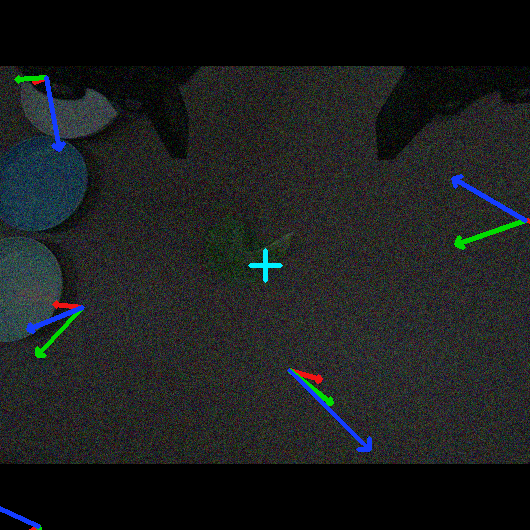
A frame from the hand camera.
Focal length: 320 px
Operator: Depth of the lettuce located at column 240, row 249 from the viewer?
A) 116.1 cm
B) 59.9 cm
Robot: B
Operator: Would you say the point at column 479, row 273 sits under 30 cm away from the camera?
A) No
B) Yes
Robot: A
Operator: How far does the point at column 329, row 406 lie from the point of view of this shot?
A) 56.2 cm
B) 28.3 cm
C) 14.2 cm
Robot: A
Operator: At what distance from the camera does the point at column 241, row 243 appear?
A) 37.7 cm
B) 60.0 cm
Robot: B
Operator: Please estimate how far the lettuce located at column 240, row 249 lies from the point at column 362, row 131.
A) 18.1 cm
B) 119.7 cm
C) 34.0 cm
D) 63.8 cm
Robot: C
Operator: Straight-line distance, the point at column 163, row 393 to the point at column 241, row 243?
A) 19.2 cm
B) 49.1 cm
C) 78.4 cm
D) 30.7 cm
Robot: D
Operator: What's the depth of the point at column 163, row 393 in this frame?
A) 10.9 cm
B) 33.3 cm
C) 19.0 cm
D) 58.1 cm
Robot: D
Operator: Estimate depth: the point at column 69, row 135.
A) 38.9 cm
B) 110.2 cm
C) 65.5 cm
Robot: C
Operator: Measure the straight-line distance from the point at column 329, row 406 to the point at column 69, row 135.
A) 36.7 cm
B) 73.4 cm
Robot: B
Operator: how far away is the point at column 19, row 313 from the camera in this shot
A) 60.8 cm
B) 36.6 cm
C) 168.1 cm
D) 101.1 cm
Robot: A
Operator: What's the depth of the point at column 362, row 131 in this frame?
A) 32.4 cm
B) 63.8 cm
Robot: B
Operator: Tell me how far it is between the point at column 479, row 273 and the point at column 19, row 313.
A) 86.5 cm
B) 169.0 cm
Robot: A
